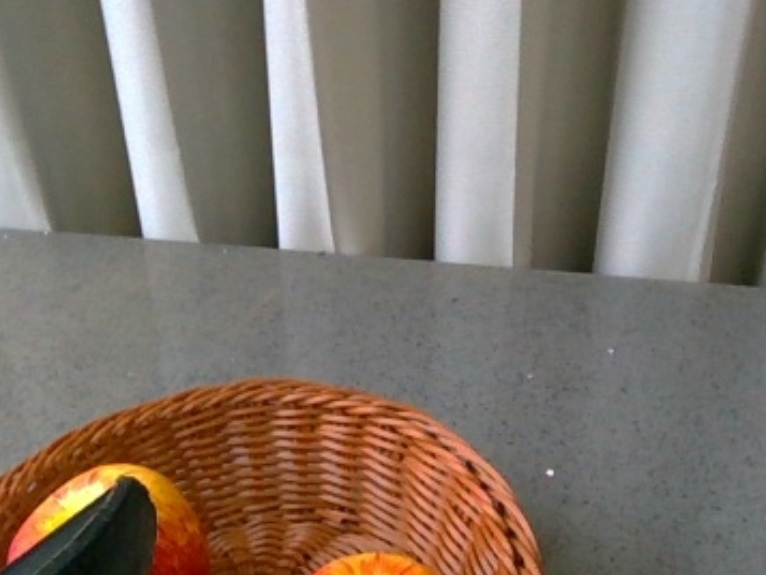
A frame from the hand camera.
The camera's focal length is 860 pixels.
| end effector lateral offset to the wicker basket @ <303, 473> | 6.3 cm left |
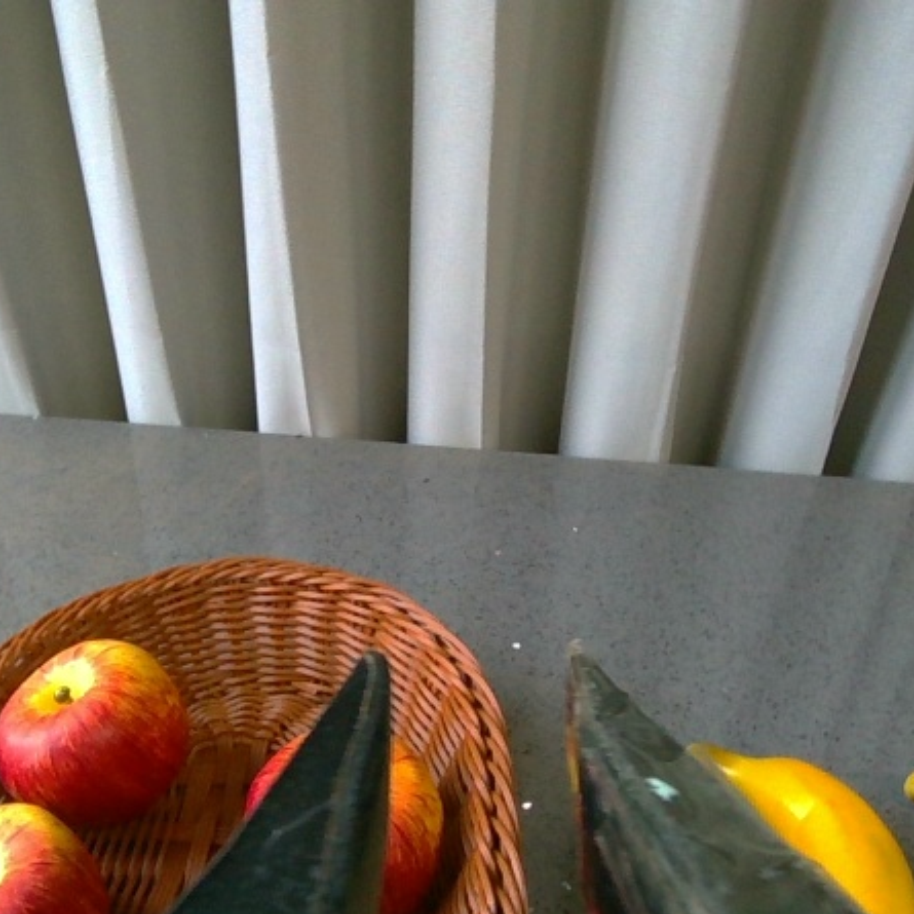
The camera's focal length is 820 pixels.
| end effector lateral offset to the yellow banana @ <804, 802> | 16.6 cm right |
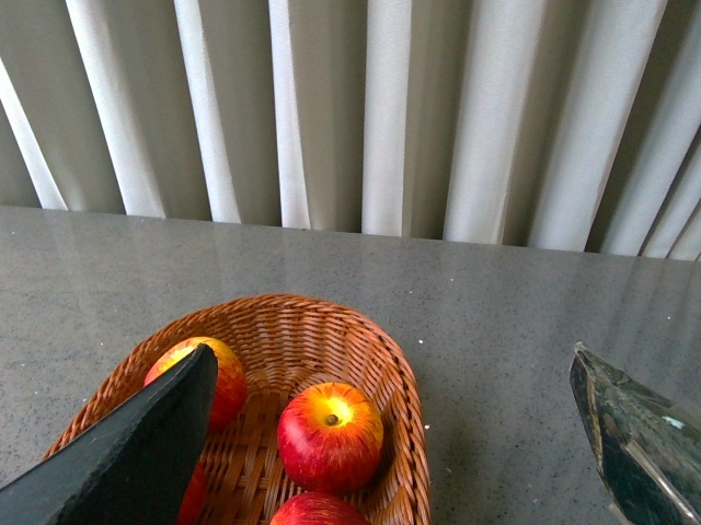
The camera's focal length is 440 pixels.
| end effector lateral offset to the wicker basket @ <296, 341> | 6.0 cm left |
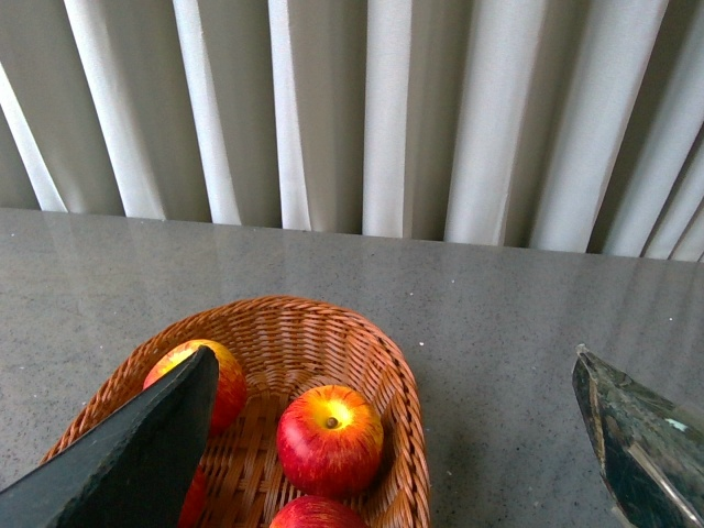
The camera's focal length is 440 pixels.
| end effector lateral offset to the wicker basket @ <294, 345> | 6.3 cm left |
